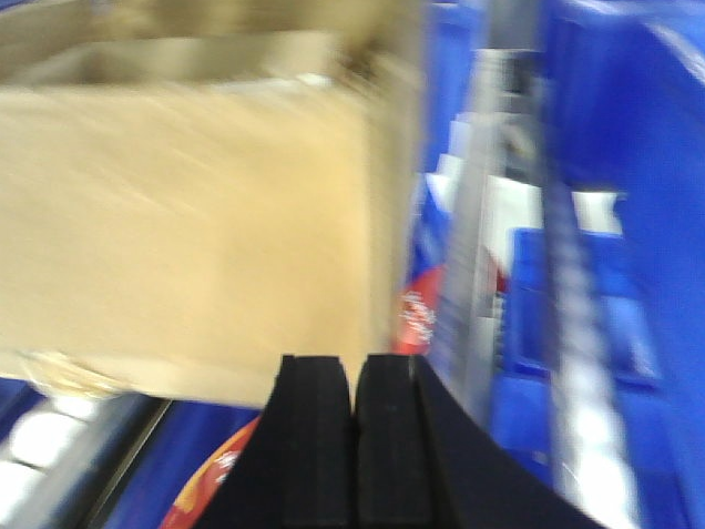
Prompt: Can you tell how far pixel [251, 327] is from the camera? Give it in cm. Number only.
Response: 26.6

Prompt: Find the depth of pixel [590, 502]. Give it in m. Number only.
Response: 0.290

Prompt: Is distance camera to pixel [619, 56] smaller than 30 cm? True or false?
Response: False

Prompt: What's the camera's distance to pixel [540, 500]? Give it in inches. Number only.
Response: 2.7

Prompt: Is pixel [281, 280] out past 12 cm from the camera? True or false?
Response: True

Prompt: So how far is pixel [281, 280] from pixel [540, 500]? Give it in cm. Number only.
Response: 18.5

